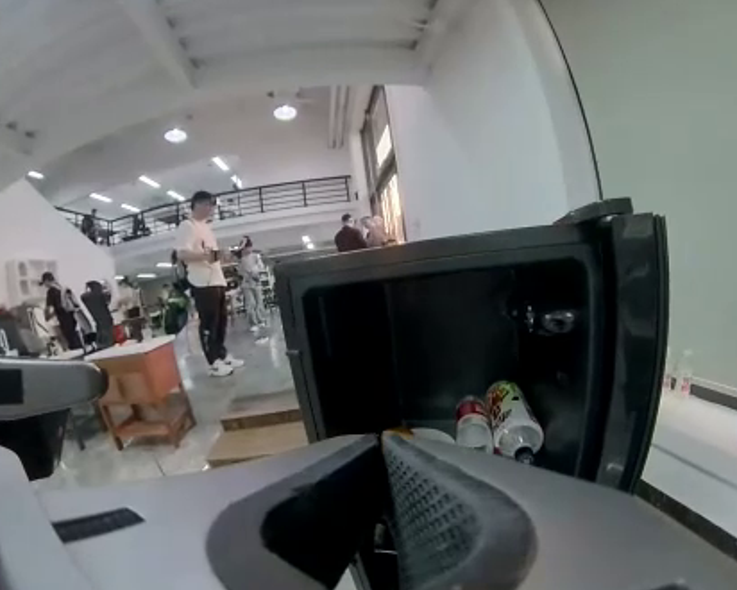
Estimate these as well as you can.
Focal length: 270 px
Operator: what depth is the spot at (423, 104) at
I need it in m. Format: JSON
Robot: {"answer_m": 2.55}
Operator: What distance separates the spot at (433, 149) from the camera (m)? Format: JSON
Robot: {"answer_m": 2.53}
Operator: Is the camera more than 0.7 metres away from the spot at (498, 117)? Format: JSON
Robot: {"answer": true}
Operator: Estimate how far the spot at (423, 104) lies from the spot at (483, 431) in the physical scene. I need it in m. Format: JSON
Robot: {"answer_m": 3.14}
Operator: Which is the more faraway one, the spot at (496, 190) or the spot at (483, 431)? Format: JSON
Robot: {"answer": "spot at (496, 190)"}
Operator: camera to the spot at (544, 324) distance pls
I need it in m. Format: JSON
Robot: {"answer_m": 0.33}
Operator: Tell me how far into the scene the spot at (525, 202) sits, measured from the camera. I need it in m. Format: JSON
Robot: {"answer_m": 1.48}
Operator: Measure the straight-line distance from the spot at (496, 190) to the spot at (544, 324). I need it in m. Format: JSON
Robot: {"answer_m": 1.73}
